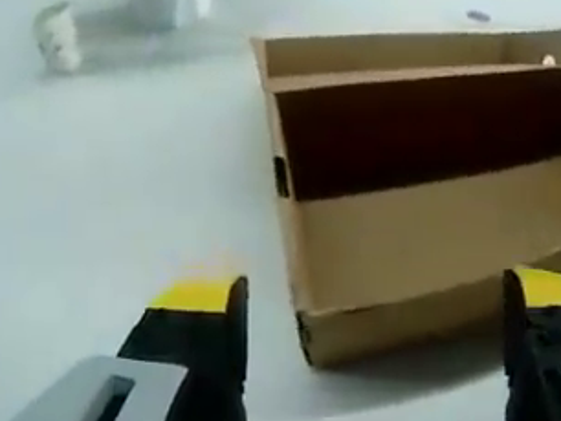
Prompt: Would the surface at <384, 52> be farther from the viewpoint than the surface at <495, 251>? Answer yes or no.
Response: yes

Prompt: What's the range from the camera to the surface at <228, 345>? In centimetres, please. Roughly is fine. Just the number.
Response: 9

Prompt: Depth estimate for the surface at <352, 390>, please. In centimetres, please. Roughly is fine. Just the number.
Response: 21

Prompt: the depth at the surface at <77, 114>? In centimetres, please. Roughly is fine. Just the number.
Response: 40

